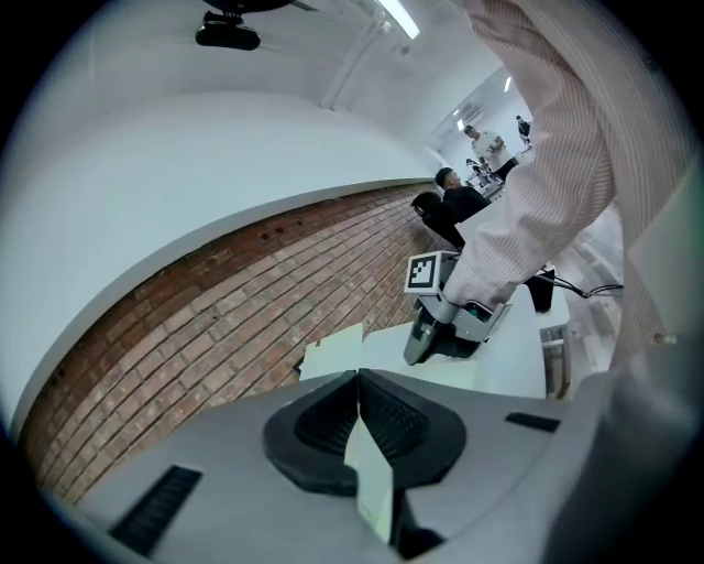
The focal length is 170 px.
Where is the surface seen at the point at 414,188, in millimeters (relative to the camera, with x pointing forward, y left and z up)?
(1850, -744, 1197)

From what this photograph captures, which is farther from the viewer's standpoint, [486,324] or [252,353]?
[252,353]

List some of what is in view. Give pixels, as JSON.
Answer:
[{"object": "thin green sheet", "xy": [373, 468]}]

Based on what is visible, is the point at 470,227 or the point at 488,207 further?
the point at 470,227

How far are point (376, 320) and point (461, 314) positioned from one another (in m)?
0.59

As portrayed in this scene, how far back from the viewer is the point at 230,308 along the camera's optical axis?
0.49m

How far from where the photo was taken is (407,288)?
267 mm

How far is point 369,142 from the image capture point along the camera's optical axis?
1.42 meters

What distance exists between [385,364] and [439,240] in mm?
1541

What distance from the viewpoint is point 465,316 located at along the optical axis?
196 millimetres

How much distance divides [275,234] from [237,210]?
0.693ft

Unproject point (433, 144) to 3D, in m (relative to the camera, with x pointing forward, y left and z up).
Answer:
(3.140, -1.945, 3.433)

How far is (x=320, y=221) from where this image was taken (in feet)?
2.77

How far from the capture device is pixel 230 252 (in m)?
0.55

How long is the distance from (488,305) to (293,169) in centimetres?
93.3

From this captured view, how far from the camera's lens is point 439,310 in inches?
8.42

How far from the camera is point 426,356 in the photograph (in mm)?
260

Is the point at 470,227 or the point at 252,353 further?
the point at 470,227
